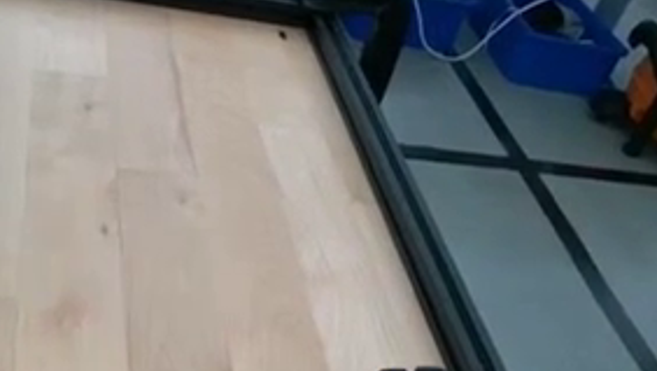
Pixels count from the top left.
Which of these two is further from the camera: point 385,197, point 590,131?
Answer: Point 590,131
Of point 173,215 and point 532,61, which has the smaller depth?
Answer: Point 173,215
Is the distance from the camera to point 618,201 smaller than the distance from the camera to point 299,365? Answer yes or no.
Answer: No
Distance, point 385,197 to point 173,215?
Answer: Approximately 0.13 meters
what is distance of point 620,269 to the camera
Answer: Approximately 1.98 meters
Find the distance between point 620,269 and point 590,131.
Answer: Approximately 0.75 meters
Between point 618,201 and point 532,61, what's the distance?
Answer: Approximately 0.67 meters
